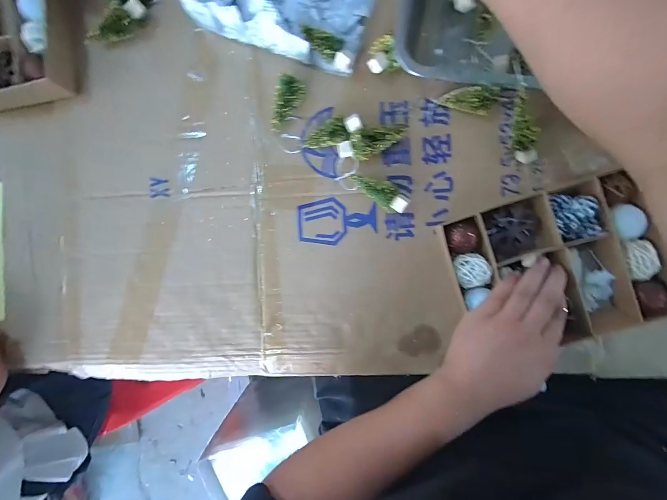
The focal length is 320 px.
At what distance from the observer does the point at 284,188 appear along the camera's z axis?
1.306 feet

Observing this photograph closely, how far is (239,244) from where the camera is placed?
0.403 metres

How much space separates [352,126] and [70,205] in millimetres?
375

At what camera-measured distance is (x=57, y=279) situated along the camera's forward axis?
42.9 cm

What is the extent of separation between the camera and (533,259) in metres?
0.346

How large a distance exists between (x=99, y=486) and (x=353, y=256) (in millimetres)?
1480

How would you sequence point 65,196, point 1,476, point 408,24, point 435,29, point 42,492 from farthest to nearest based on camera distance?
1. point 42,492
2. point 1,476
3. point 65,196
4. point 435,29
5. point 408,24

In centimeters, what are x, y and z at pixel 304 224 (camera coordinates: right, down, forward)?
(-3.6, -3.2, 39.6)

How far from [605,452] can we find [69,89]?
675mm

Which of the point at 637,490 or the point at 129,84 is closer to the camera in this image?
the point at 637,490

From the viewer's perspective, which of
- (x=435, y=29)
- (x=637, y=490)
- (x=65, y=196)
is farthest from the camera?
(x=65, y=196)

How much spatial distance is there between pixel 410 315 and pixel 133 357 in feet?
1.200

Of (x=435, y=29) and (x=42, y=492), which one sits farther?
(x=42, y=492)

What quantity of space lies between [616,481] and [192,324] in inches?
16.56

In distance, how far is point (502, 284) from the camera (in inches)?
13.14

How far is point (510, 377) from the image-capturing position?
0.298 meters

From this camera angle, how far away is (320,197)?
0.394m

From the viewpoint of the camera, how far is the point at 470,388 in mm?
307

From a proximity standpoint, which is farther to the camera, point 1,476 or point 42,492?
point 42,492

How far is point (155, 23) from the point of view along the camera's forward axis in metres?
0.396

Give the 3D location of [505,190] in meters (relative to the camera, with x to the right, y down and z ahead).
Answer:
(0.206, -0.071, 0.377)

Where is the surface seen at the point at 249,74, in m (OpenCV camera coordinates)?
(-0.105, -0.219, 0.393)

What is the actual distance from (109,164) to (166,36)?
0.177 metres
